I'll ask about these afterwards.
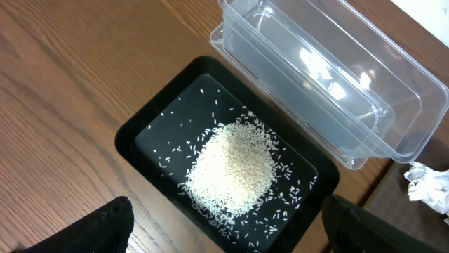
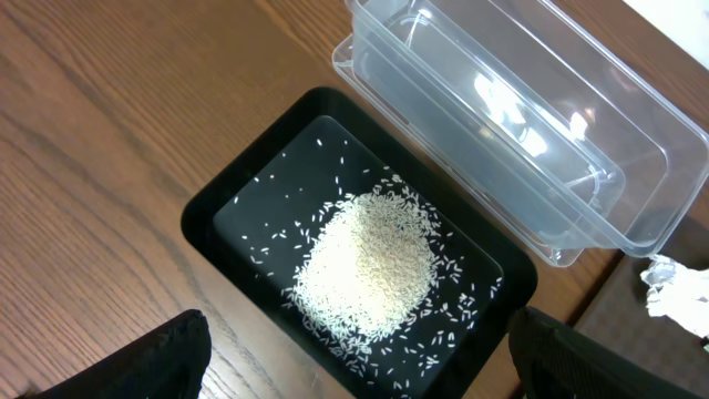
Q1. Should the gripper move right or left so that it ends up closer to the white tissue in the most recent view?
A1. Right.

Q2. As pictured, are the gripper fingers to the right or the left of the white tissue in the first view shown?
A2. Left.

